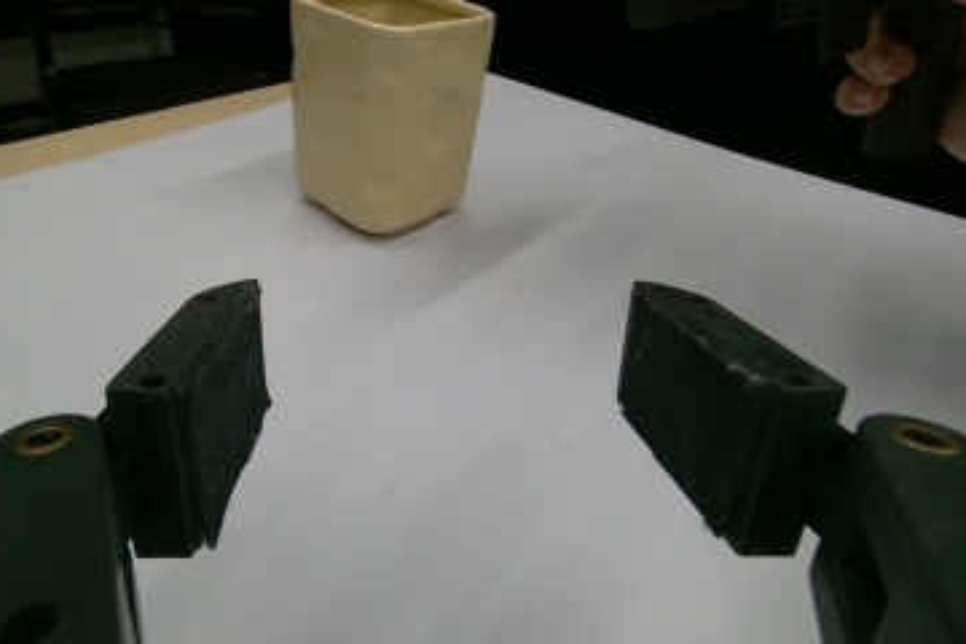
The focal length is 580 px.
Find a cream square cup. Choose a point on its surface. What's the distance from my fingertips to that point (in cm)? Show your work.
Where the fingertips would meet: at (456, 332), depth: about 11.2 cm
Cream square cup: at (390, 55), depth: about 25.4 cm
Forward = object depth - fingertip depth = 25.4 - 11.2 = 14.2 cm
Right of the fingertips: about -1.6 cm
Down from the fingertips: about -11.9 cm
Total distance = sqrt(forward^2 + right^2 + down^2) = sqrt(14.2^2 + (-1.6)^2 + (-11.9)^2) = 18.6 cm
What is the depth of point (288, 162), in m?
0.390
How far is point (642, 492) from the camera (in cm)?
20.6
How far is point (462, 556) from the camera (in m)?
0.181
